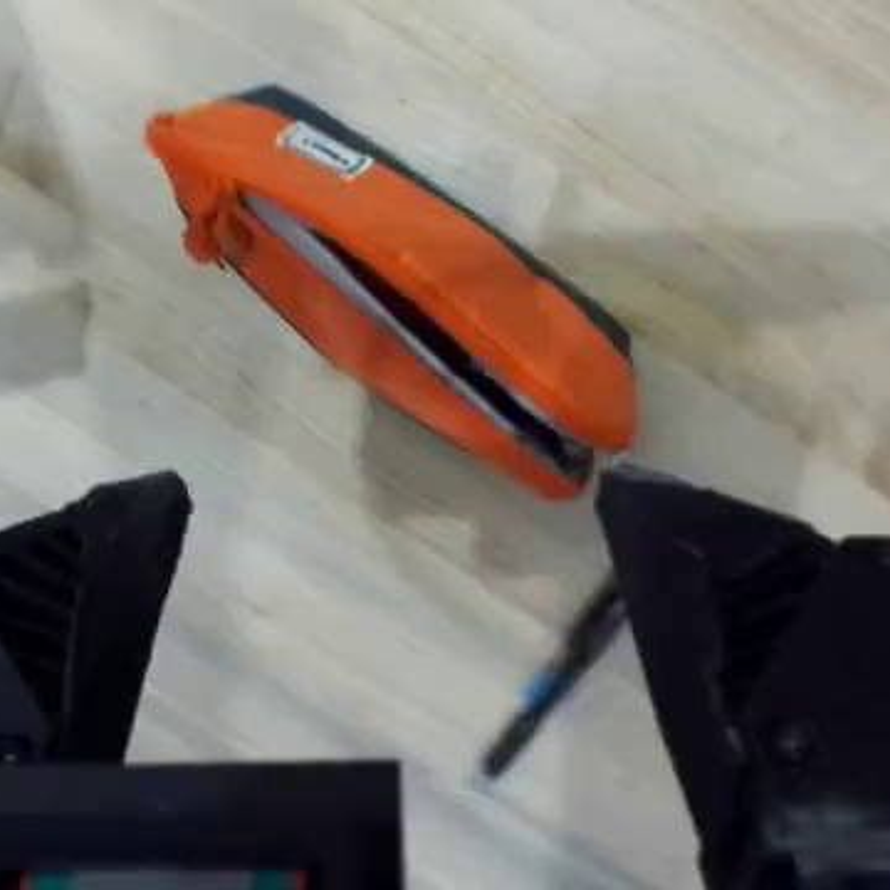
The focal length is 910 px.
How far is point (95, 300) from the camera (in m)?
0.442
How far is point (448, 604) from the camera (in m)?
0.439
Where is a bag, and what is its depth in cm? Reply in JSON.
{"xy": [401, 285], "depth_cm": 32.1}
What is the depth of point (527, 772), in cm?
44.6
